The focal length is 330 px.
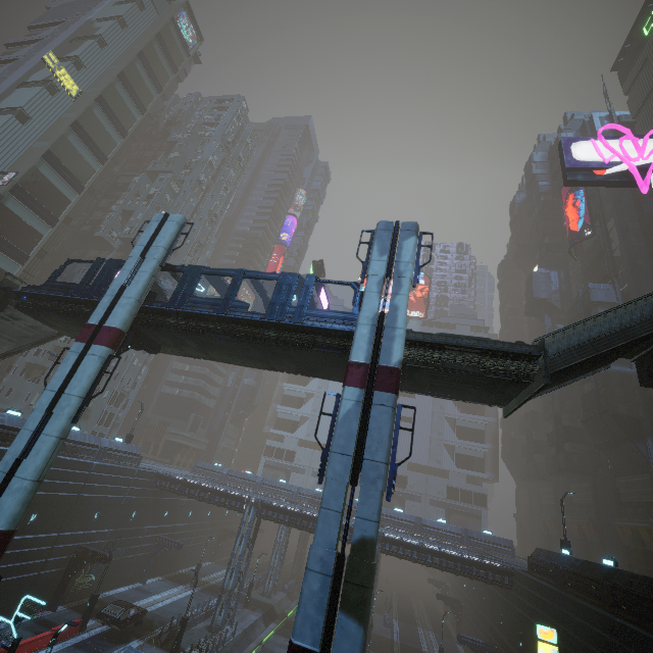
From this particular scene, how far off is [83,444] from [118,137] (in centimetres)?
4346

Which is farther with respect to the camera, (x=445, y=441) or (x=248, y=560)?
(x=445, y=441)

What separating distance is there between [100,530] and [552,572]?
134 feet

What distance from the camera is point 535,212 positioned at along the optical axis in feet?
233

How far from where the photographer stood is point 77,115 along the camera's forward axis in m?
41.8

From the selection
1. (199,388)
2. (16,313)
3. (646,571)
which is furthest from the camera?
(199,388)

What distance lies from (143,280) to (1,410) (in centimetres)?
4460

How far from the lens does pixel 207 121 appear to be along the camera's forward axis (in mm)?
70125

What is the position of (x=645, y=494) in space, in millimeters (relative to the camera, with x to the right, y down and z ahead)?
(34576, 18201, 35406)

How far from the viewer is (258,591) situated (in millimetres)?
46062

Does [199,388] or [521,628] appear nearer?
[521,628]

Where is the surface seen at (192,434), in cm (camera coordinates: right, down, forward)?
(-2782, 2232, 6769)

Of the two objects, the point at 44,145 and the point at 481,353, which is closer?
the point at 481,353

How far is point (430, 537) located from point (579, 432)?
26.9m

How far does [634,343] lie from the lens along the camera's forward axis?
1441 centimetres

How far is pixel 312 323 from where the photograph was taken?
16.2 m

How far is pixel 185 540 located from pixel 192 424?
1021 inches

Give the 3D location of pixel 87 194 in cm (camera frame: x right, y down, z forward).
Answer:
(-3460, -1911, 4722)

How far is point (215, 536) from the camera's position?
54938 mm

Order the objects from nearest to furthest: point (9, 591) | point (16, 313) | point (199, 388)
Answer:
point (16, 313) < point (9, 591) < point (199, 388)

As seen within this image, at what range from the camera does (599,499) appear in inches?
1708

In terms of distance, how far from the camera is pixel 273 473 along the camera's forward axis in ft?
248

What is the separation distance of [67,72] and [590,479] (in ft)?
293
